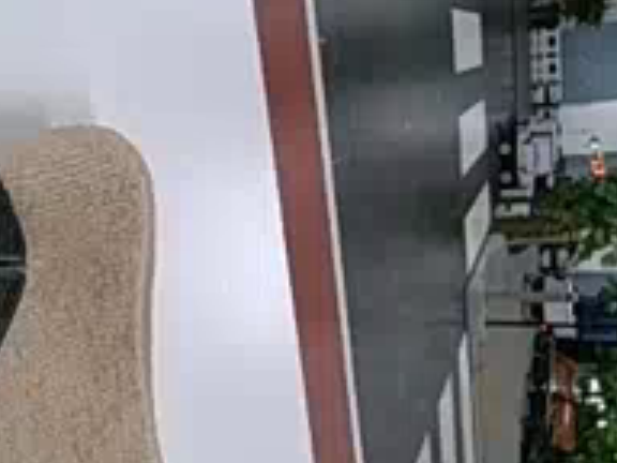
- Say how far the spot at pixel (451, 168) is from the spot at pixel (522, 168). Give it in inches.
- 135.0 in
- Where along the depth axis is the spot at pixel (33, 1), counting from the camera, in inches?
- 9.7 in
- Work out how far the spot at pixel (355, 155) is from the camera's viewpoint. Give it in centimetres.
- 355.3 cm
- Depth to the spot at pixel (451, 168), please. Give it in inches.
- 239.1 in
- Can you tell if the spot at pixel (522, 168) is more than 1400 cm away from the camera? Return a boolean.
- false
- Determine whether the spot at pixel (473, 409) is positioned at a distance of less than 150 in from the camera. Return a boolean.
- false
